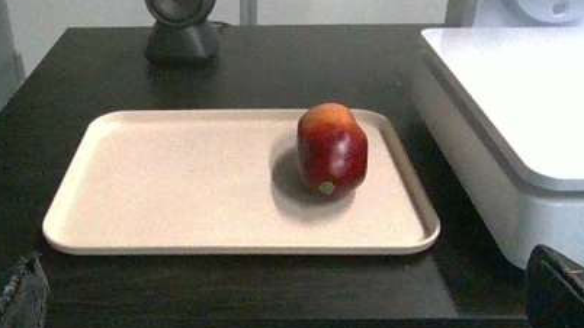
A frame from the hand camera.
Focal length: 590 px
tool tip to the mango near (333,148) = 36.8 cm
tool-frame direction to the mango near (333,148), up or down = down
